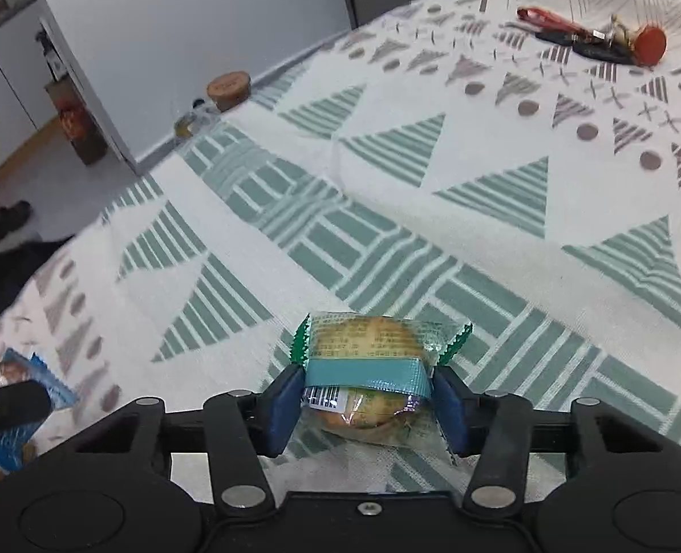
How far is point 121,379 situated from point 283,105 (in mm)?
248

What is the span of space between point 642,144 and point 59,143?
2240 millimetres

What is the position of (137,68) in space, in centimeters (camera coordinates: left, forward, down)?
(59.0, 101.0, -58.5)

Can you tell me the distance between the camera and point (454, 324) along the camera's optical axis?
0.18m

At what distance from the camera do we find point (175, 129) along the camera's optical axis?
108.0 cm

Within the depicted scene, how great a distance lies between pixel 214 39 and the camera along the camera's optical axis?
3.651 ft

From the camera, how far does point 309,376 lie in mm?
130

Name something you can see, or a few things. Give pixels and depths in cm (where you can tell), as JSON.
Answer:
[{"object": "red tag", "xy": [651, 45], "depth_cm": 25.1}, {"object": "clear green-banded wrapper", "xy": [367, 346]}]

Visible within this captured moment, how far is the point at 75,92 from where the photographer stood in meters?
1.25

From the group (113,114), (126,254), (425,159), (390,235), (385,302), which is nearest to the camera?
(385,302)

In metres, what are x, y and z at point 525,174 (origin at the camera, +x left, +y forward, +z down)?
(-0.105, 0.222, -0.059)

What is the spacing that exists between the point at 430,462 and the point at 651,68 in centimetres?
35.0

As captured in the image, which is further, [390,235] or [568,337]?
[390,235]

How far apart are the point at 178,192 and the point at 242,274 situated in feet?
0.38

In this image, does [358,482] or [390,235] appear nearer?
[358,482]

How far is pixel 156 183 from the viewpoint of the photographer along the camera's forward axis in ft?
1.04

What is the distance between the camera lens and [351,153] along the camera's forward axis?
27.2cm

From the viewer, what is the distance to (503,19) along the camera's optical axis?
0.35m
